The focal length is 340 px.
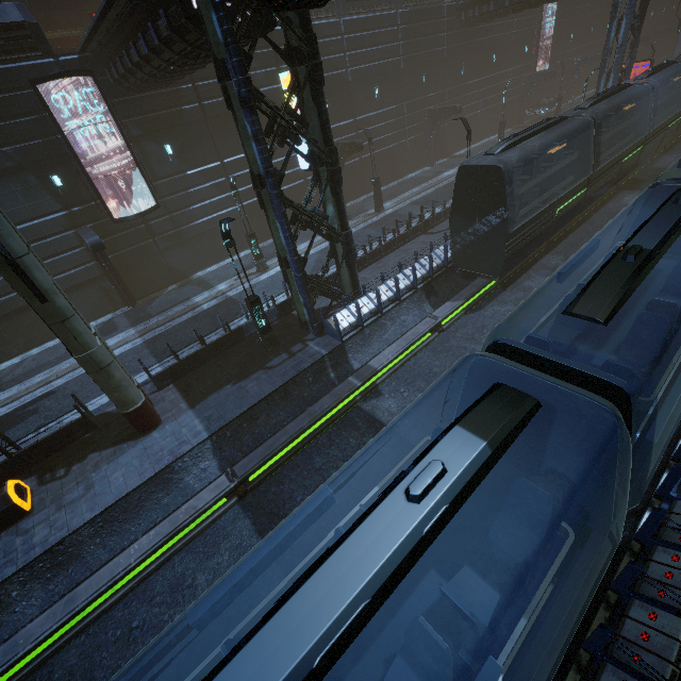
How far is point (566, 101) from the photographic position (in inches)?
1860

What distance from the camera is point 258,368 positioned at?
13781 millimetres

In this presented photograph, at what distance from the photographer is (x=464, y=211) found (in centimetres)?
1483

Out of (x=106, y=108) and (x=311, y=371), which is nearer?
(x=311, y=371)

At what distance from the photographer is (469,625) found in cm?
391

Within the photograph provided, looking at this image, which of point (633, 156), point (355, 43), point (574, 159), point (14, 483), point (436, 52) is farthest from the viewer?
point (436, 52)

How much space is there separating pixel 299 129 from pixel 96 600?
14504mm

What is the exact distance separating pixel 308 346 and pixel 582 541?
34.7 ft

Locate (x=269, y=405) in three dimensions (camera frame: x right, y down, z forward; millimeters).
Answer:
(-2593, 2398, 12477)

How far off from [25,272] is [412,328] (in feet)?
40.9

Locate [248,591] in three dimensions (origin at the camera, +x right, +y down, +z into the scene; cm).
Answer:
(-230, 626, 851)

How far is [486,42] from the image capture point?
111 ft

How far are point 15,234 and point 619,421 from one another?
1268 cm

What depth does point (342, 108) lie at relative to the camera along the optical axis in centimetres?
2650

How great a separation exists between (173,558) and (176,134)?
71.4 ft

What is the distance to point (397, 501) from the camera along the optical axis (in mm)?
3266

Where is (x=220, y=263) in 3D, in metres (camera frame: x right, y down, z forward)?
(-8.54, -5.50, 24.30)

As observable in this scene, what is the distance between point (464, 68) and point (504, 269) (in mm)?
29972

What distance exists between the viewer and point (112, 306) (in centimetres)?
2119

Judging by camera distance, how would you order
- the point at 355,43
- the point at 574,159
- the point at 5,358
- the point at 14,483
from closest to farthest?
the point at 14,483 → the point at 574,159 → the point at 5,358 → the point at 355,43

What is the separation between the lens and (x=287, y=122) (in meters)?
10.7

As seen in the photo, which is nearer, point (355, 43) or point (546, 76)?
point (355, 43)

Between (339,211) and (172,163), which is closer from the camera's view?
(339,211)
